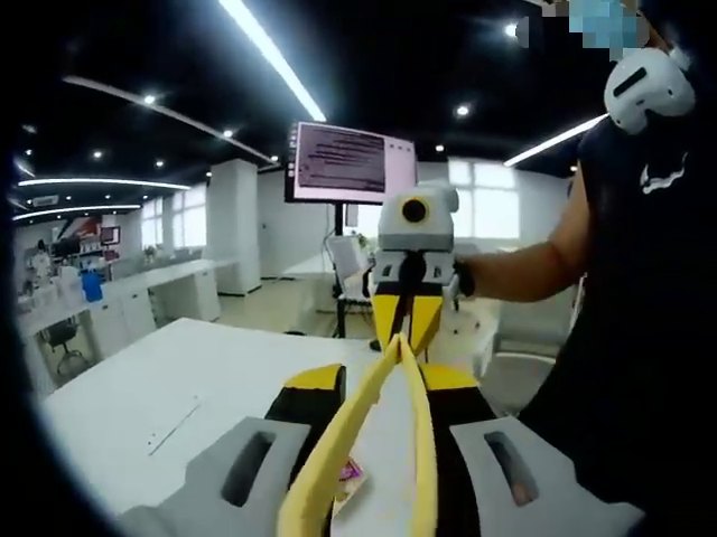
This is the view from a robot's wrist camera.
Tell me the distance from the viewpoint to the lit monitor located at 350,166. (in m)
0.89

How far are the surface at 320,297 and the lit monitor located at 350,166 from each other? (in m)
2.19

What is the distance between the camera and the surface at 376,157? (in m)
0.95

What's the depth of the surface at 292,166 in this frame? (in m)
0.78

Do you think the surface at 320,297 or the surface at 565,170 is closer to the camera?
surface at 320,297

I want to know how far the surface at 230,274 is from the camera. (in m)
3.79

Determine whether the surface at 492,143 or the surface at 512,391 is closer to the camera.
surface at 512,391

